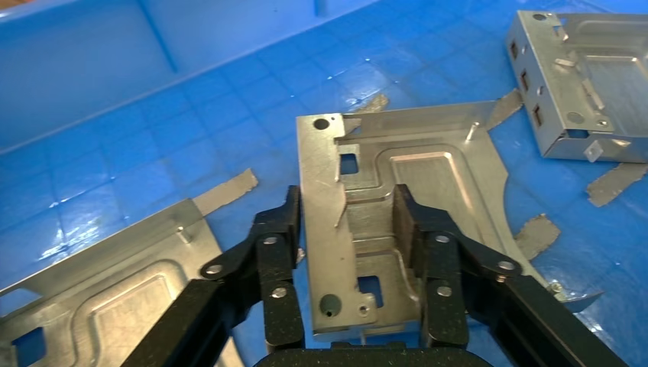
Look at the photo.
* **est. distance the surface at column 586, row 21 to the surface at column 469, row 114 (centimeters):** 12.9
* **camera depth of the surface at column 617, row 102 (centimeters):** 22.4
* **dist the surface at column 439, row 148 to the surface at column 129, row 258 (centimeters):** 19.3
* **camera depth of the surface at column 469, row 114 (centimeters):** 20.9
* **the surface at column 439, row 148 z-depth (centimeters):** 20.7
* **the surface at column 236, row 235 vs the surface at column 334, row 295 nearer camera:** surface at column 334, row 295
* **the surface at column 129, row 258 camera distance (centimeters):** 18.6
